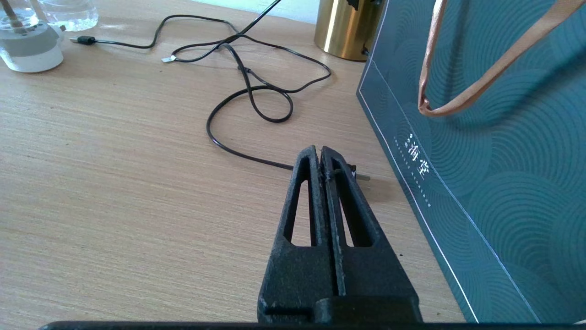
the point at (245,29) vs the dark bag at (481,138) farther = the point at (245,29)
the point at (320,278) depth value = 7.4 cm
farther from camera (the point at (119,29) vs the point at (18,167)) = the point at (119,29)
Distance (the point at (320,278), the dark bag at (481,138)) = 18.8 cm
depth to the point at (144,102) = 35.4 cm
